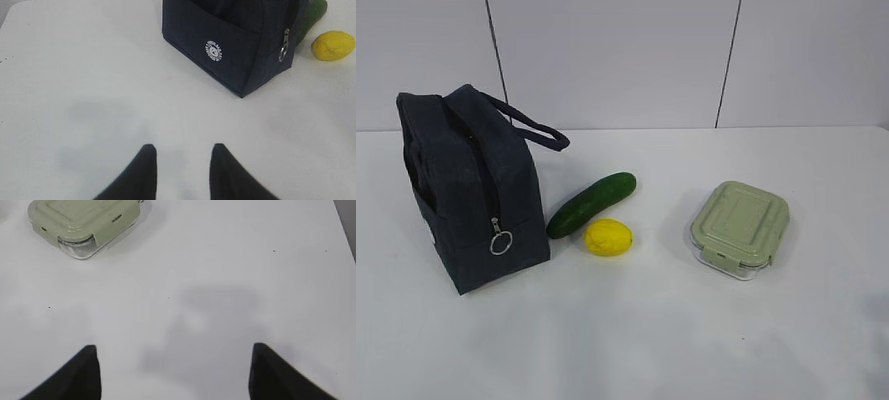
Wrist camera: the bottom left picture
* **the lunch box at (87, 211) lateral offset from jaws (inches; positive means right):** -4.1
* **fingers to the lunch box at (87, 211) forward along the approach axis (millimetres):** 323
